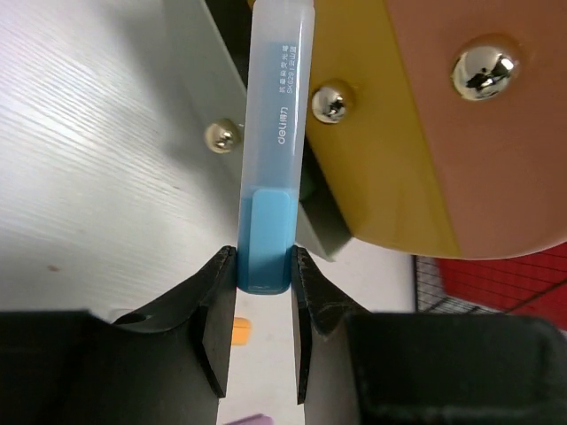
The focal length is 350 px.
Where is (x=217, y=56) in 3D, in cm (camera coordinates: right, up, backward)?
(-3.3, 8.9, -19.3)

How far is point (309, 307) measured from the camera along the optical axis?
82 millimetres

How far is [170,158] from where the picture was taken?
270 millimetres

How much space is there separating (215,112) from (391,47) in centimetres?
12.3

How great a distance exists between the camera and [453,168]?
0.538 ft

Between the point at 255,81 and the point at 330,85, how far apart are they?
0.061 m

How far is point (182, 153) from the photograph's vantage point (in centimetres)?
27.5

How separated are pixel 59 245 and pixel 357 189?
0.202 m

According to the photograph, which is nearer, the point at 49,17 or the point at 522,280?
the point at 49,17

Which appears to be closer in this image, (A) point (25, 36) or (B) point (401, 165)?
(B) point (401, 165)

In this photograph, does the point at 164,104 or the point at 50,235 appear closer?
the point at 50,235

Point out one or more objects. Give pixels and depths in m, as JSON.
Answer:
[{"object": "blue highlighter", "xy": [275, 133], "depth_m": 0.129}]

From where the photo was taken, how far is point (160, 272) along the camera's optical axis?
0.274 m

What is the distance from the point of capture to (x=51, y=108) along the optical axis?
0.731ft

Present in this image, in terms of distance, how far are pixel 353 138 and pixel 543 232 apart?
0.329ft

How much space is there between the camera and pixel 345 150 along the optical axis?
20.5 cm

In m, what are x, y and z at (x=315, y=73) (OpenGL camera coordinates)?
(0.020, 0.075, -0.182)

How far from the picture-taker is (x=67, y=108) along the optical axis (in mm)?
228
